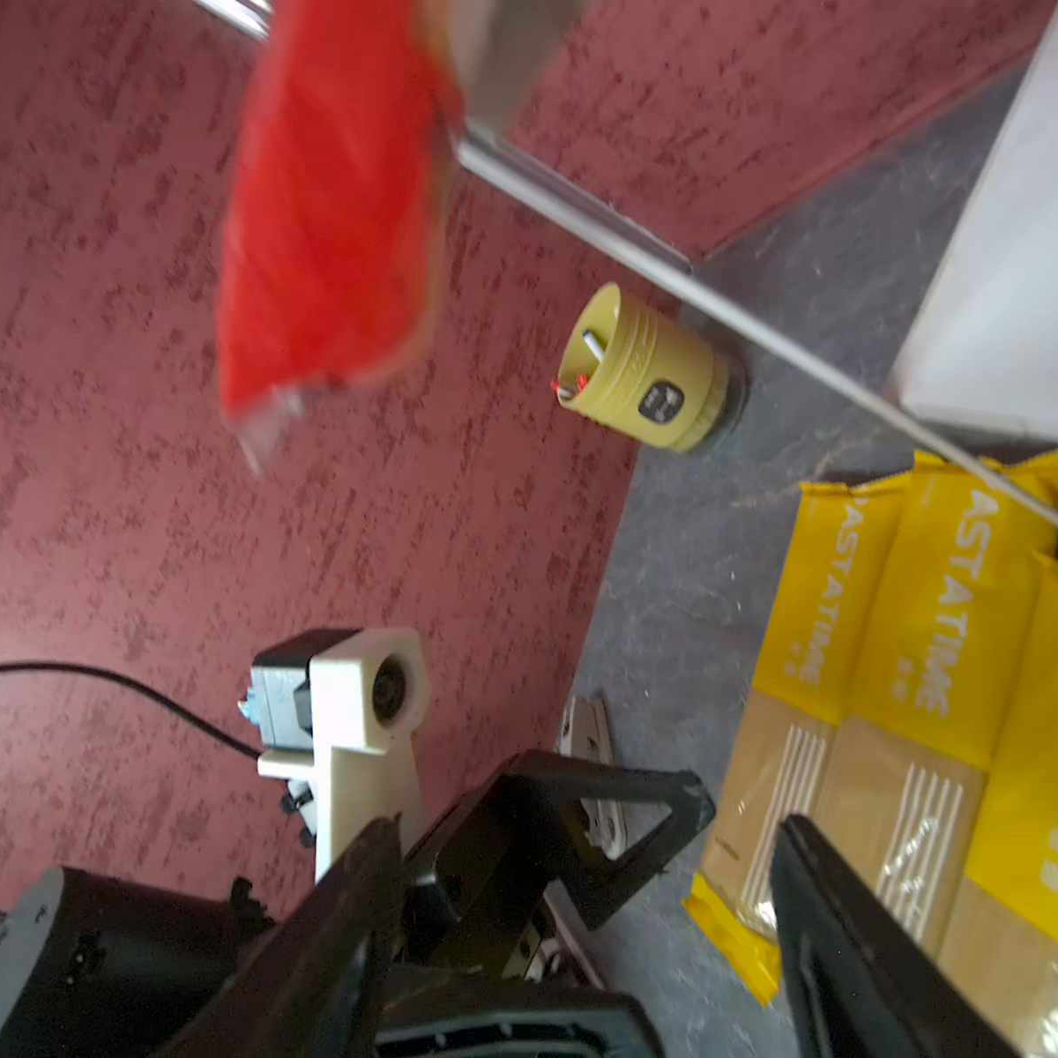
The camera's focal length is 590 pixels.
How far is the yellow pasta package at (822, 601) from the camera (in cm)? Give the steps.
Actual size: about 14.3 cm
Opposite edges: (794, 705), (855, 486)
Apparent size = sqrt((855 - 794)^2 + (705 - 486)^2) = 227 px
Distance = focal length * actual size / apparent size = 590 * 14.3 / 227 = 37.2 cm
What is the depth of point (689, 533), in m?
0.60
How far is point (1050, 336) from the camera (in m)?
0.17
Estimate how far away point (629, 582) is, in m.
0.68
